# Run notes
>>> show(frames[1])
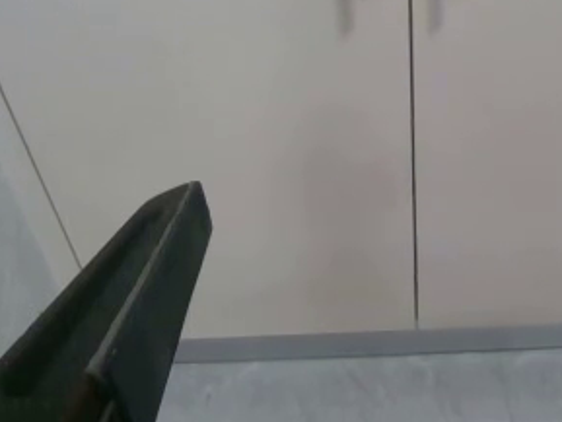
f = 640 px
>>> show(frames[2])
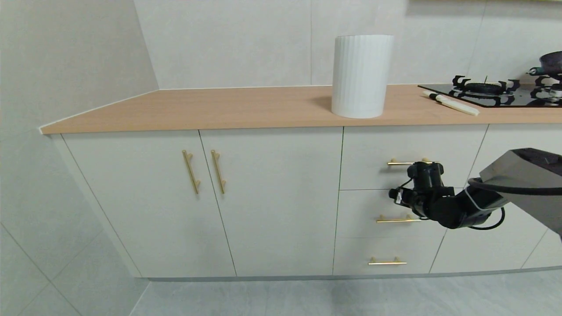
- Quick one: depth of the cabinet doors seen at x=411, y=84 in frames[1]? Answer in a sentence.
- In camera coordinates, the cabinet doors seen at x=411, y=84 in frames[1] has a depth of 618 mm.
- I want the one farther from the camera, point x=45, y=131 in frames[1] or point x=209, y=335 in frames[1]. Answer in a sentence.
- Of point x=45, y=131 in frames[1] and point x=209, y=335 in frames[1], the more distant from the viewpoint is point x=209, y=335 in frames[1].
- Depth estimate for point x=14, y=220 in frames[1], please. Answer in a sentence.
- Measured from the camera, point x=14, y=220 in frames[1] is 759 mm away.
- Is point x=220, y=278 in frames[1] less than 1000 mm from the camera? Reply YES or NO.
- YES
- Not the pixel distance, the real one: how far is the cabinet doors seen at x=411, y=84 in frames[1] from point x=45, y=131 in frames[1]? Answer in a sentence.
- The actual distance between the cabinet doors seen at x=411, y=84 in frames[1] and point x=45, y=131 in frames[1] is close to 381 mm.
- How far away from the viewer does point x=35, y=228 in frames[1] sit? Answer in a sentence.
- From where the picture was taken, point x=35, y=228 in frames[1] is about 789 mm away.
